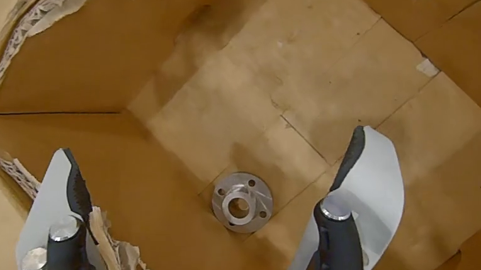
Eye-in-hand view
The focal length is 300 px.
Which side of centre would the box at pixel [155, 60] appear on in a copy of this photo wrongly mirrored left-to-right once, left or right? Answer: right
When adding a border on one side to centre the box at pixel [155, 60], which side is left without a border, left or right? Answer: right
